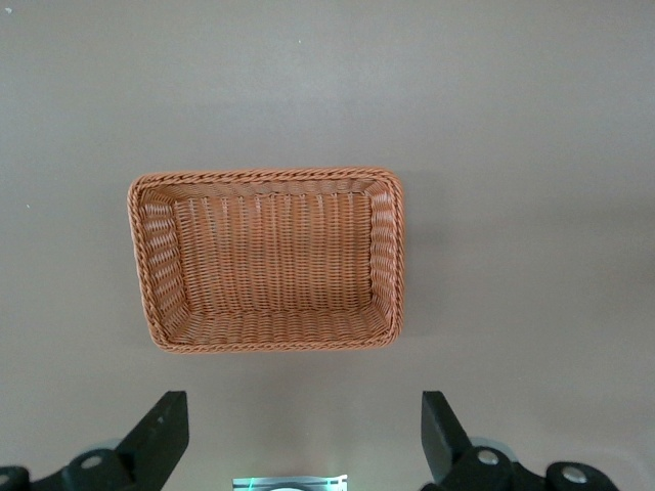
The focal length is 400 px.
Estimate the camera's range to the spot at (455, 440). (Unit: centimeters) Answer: 11.5
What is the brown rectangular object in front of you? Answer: An empty basket
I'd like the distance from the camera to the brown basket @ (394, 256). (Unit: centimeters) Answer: 50.8
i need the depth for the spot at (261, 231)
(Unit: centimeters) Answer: 55.4
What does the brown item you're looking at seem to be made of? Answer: It seems to be made of woven wicker or a wicker-like material.
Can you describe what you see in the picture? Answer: An empty brown woven basket sits on a plain grey surface, with two black gripper fingers and part of a shiny, light-coloured object at the bottom edge.
